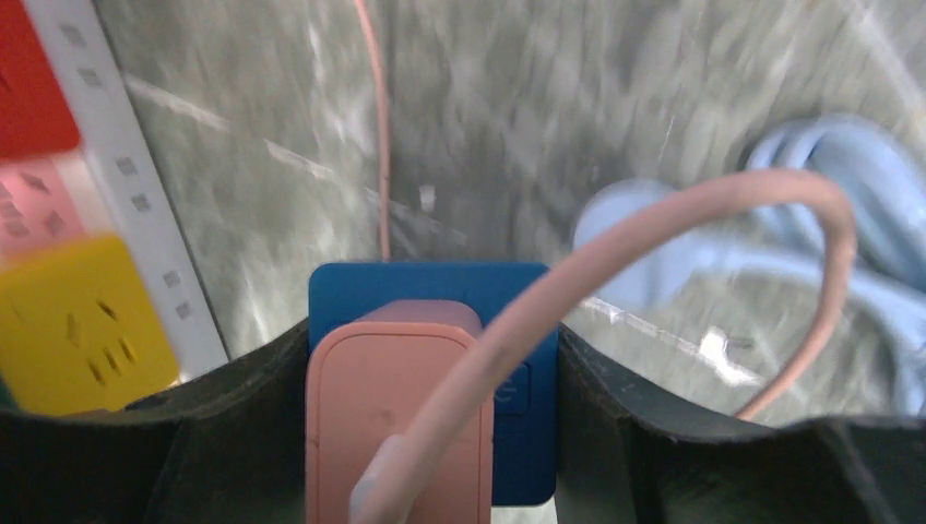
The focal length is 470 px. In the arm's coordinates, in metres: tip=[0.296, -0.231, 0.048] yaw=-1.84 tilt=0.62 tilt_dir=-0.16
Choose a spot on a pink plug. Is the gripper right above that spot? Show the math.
Pink plug: pixel (399, 426)
Where the gripper would land: (442, 320)
Error right in the image ≈ 0.000 m
Error up in the image ≈ 0.005 m, after correcting for the viewing angle (in raw pixels, the point is below the landing spot)
Image right, in the arm's axes = (cos(yaw), sin(yaw)) = (cos(-1.84), sin(-1.84)) = (-0.266, -0.964)
Image up, in the arm's axes = (-sin(yaw), cos(yaw)) = (0.964, -0.266)
Move = error right × image right + error up × image up = 0.000 × (-0.266, -0.964) + 0.005 × (0.964, -0.266) = (0.005, -0.001) m
New position = tip + move = (0.296, -0.231) + (0.005, -0.001) = (0.301, -0.232) m
Distance to move = √(0.005² + (-0.001)²) = 0.005 m
Lined up (within 0.02 m)? 0.005 < 0.02, so yes
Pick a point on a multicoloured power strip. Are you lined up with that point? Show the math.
Multicoloured power strip: pixel (76, 328)
Where the gripper would land: (442, 320)
Error right in the image ≈ -0.101 m
Error up in the image ≈ 0.003 m
Image right, in the arm's axes = (cos(yaw), sin(yaw)) = (cos(-1.84), sin(-1.84)) = (-0.266, -0.964)
Image up, in the arm's axes = (-sin(yaw), cos(yaw)) = (0.964, -0.266)
Move = error right × image right + error up × image up = -0.101 × (-0.266, -0.964) + 0.003 × (0.964, -0.266) = (0.030, 0.097) m
New position = tip + move = (0.296, -0.231) + (0.030, 0.097) = (0.326, -0.134) m
Distance to move = √(0.030² + 0.097²) = 0.102 m
Lined up (within 0.02 m)? 0.102 ≥ 0.02, so no
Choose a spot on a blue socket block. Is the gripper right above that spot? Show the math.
Blue socket block: pixel (535, 426)
Where the gripper would land: (442, 320)
Error right in the image ≈ 0.027 m
Error up in the image ≈ -0.010 m
Image right, in the arm's axes = (cos(yaw), sin(yaw)) = (cos(-1.84), sin(-1.84)) = (-0.266, -0.964)
Image up, in the arm's axes = (-sin(yaw), cos(yaw)) = (0.964, -0.266)
Move = error right × image right + error up × image up = 0.027 × (-0.266, -0.964) + (-0.010) × (0.964, -0.266) = (-0.017, -0.023) m
New position = tip + move = (0.296, -0.231) + (-0.017, -0.023) = (0.279, -0.254) m
Distance to move = √((-0.017)² + (-0.023)²) = 0.029 m
Lined up (within 0.02 m)? 0.029 ≥ 0.02, so no
